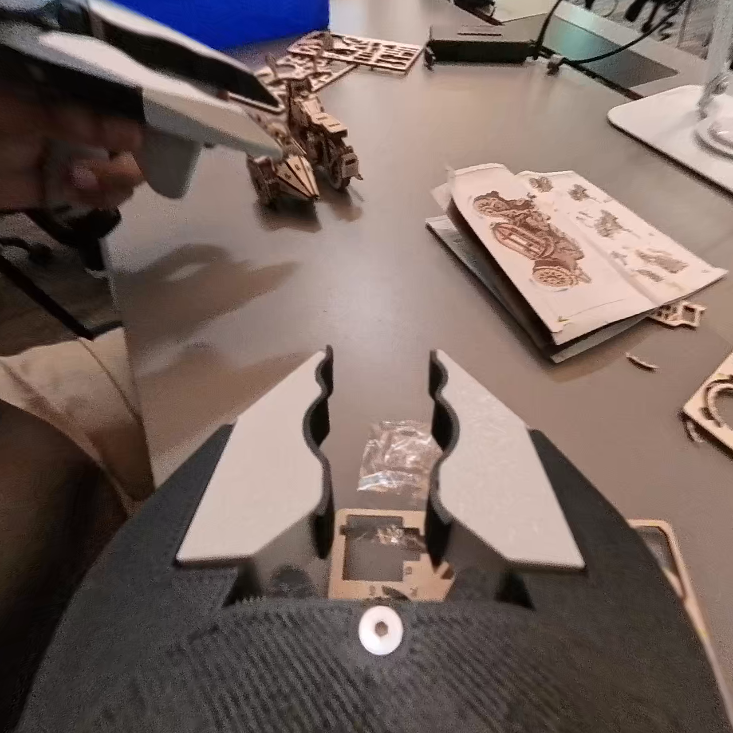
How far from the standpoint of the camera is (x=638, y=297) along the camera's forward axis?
236 mm

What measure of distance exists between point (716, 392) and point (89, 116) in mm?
376

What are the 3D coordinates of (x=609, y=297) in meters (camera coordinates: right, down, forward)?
(0.163, -0.044, 0.231)

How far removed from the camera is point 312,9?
1.770 ft

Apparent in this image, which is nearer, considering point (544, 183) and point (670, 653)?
point (670, 653)

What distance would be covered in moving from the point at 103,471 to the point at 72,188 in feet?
0.615

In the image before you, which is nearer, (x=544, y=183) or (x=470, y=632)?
(x=470, y=632)

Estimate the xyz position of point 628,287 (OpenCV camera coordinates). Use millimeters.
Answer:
(183, -53, 240)

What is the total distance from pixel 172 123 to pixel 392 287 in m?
0.155

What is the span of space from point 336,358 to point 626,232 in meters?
0.262

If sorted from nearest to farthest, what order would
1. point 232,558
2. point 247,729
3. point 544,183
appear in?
point 247,729
point 232,558
point 544,183

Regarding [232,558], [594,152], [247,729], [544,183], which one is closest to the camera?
[247,729]

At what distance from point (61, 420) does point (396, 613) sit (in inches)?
13.81

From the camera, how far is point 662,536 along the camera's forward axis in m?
0.166

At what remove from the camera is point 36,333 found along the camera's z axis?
1.185m

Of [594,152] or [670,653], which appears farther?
[594,152]

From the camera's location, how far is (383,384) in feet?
0.735

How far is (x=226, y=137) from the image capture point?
19.5cm

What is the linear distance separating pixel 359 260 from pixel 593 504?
250mm

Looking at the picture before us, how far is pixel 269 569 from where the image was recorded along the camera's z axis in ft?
0.208

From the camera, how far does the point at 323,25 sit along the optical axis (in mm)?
562

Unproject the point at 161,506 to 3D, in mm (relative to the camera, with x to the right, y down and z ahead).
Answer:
(-40, 29, 73)

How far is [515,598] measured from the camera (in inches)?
2.40
